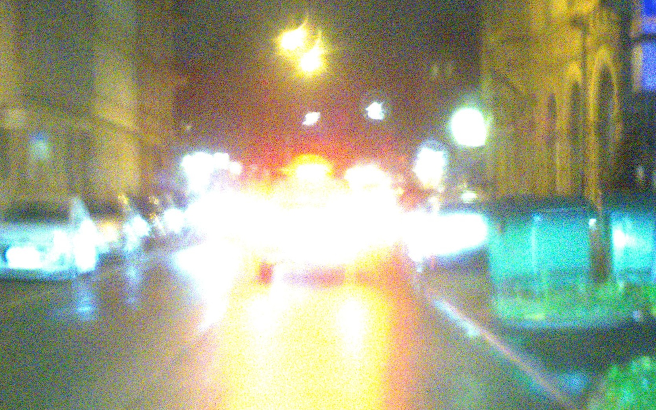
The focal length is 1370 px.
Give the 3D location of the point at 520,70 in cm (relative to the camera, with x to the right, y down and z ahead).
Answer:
(508, -352, 3597)

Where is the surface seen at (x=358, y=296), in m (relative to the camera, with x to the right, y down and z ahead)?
(0.53, 1.56, 23.43)

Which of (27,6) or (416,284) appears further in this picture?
(27,6)

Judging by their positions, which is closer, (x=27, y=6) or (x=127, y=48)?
(x=27, y=6)

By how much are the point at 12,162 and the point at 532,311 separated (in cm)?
2682

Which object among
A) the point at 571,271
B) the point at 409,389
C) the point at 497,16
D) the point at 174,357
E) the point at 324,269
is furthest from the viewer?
the point at 497,16

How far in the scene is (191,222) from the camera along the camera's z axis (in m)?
46.9

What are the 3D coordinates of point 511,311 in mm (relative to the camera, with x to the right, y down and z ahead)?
(2213, 1275, 16462)

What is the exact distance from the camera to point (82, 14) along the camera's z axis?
49876mm

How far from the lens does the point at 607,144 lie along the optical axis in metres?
28.4

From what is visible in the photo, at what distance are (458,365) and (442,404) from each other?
8.65 ft

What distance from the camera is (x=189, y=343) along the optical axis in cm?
1403

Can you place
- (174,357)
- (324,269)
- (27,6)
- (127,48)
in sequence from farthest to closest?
(127,48)
(27,6)
(324,269)
(174,357)

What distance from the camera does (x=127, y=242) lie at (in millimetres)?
31230

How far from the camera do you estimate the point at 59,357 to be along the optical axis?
490 inches

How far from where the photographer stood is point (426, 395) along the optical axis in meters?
10.4

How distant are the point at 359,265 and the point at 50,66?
23.6 metres

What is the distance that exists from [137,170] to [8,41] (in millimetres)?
26272

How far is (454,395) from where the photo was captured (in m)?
10.3

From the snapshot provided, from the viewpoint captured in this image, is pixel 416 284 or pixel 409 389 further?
pixel 416 284

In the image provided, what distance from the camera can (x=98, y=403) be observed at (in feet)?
33.2

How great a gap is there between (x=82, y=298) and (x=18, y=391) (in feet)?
46.8

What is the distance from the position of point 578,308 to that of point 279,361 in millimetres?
5443
